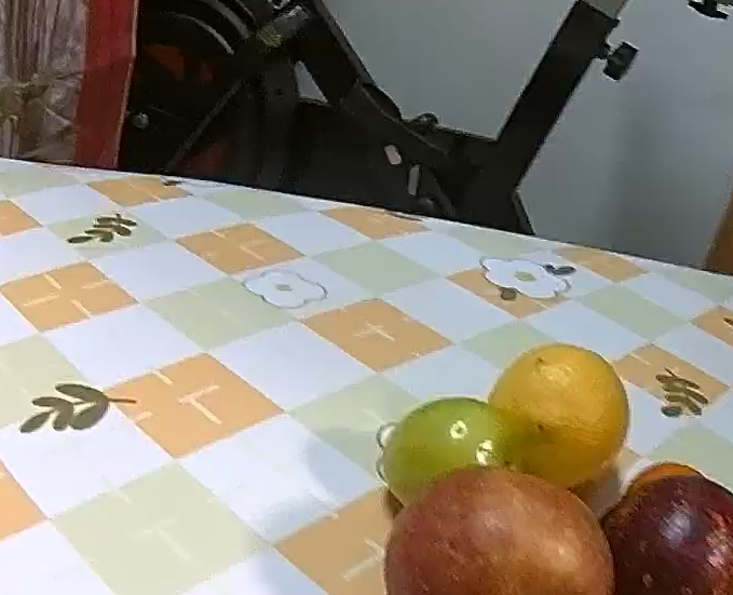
Given the surface at x=379, y=316 and the surface at x=193, y=151, return the one closer to the camera.
The surface at x=379, y=316
Depth to the surface at x=200, y=42, please. Measure in cm. Write numbers in words.
One hundred twenty-one centimetres
Tell me the distance from the camera to the surface at x=502, y=499. Measure in cm. Write numbers in words.
Twenty-one centimetres
In this picture, how far from the camera is the surface at x=259, y=470 (cm)? Write numbers in words.
Thirty centimetres
closer to camera: the surface at x=716, y=450 or the surface at x=410, y=31?
The surface at x=716, y=450
Determine the distance from the surface at x=410, y=31 to the surface at x=200, y=42. Measure in cm. Write numbers in words.
Thirty-eight centimetres
Can you measure the surface at x=502, y=499 to the surface at x=259, y=470 (cm)? Write numbers in words.
Twelve centimetres
